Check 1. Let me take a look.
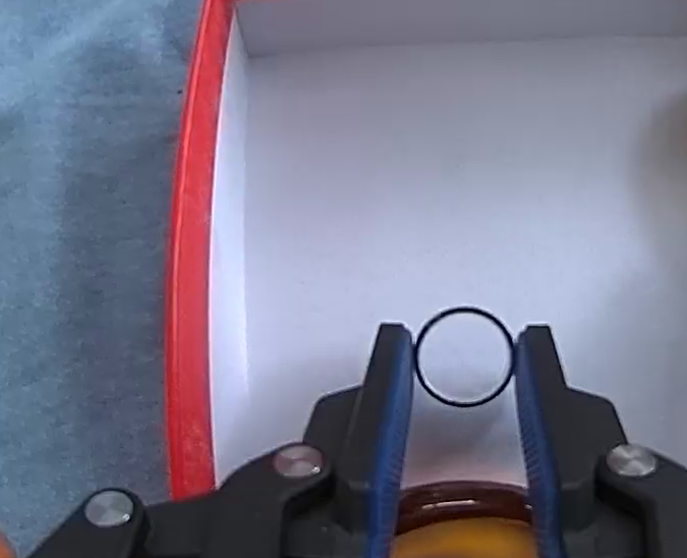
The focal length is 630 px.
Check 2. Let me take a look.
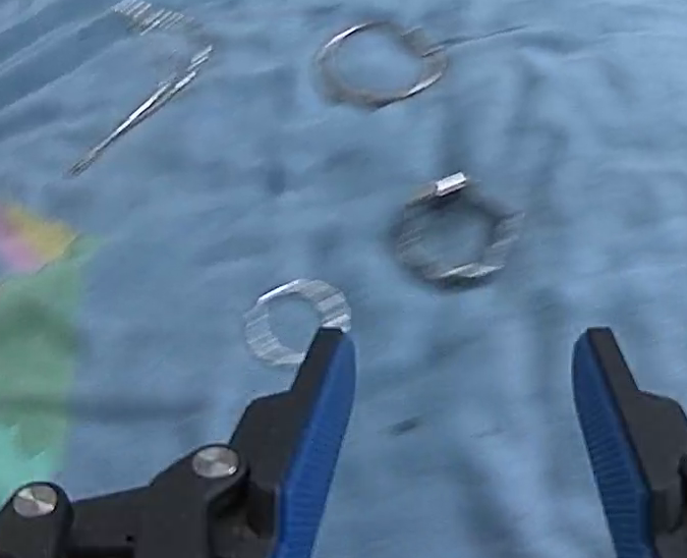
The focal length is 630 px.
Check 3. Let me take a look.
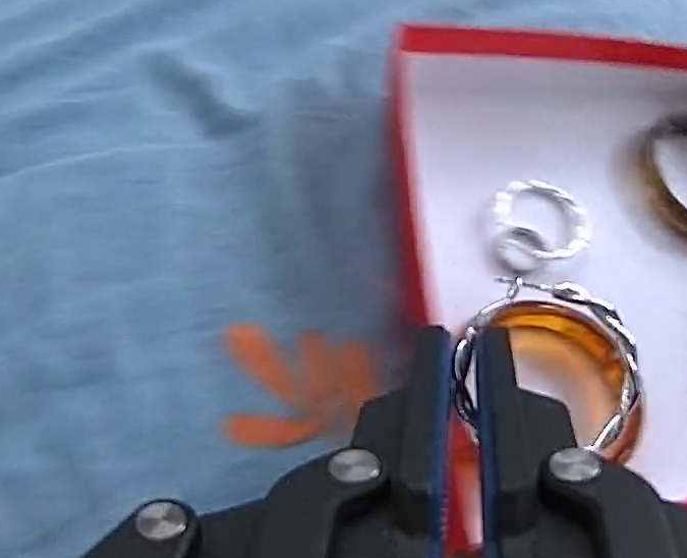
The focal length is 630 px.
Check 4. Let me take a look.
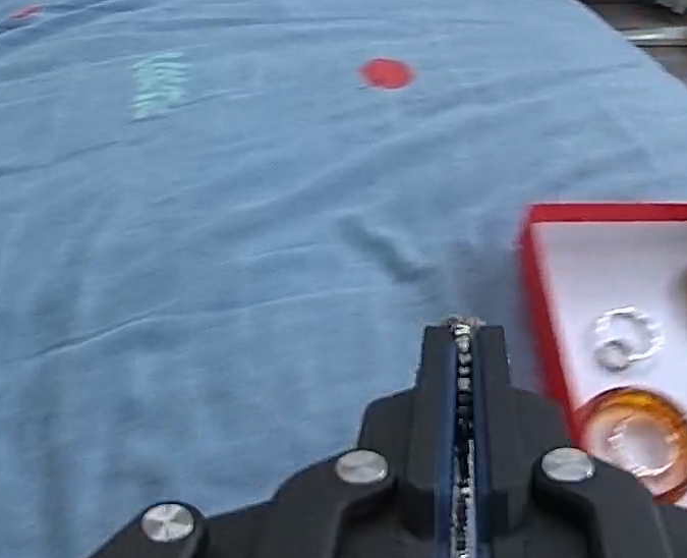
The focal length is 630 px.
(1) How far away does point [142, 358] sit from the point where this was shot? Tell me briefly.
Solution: Somewhere near 12.9 in.
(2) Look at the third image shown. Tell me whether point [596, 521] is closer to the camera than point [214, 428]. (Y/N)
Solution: Y
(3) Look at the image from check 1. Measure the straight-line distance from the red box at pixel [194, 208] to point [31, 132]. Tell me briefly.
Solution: ~2.7 in
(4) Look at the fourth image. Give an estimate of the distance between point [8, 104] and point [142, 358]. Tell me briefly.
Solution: It's about 11.4 in.
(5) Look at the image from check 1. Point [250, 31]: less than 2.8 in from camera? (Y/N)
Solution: N
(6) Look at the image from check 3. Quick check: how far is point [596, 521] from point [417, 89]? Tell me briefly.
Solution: Somewhere around 9.2 in.
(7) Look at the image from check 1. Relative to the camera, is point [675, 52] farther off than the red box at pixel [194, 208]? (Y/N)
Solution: Y
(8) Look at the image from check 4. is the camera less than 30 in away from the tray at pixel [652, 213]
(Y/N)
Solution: Y
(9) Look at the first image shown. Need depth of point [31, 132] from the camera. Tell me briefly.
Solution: 5.6 in from the camera.
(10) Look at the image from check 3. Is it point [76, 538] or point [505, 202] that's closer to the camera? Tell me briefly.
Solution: Point [76, 538] is the nearer one.
